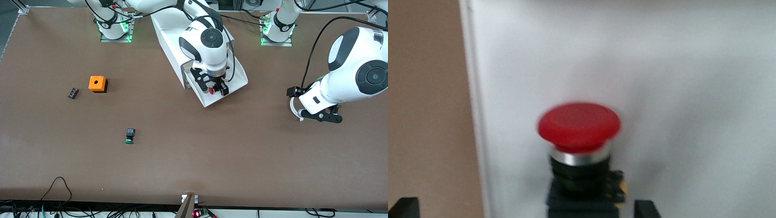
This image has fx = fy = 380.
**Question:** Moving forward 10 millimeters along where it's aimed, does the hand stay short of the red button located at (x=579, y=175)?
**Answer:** yes

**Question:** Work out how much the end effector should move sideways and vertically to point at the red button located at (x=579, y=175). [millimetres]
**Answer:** right 23 millimeters and up 8 millimeters

